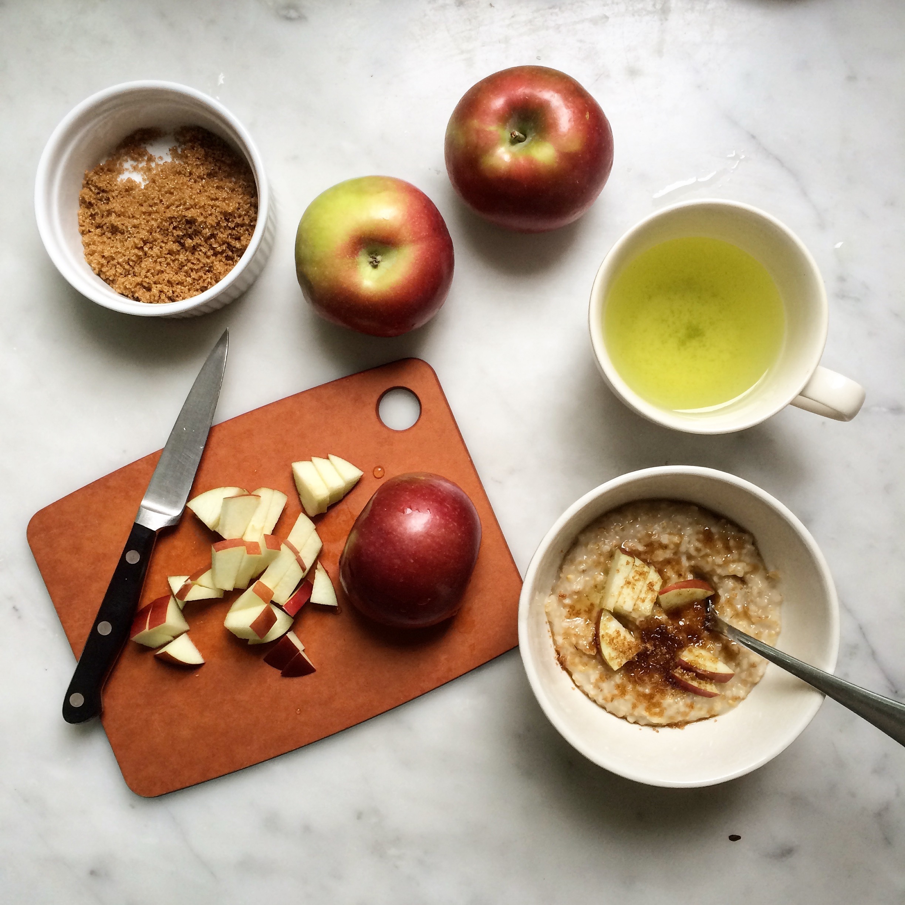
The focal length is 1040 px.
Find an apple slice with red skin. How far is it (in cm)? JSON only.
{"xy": [615, 641], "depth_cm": 44.6}
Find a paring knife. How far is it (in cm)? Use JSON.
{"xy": [144, 537], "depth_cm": 47.4}
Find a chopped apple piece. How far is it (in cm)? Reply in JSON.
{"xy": [616, 578], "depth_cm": 44.7}
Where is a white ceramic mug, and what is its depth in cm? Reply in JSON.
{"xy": [797, 306], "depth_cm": 45.0}
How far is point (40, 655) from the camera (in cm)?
49.4
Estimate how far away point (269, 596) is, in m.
0.47
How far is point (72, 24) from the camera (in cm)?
49.5
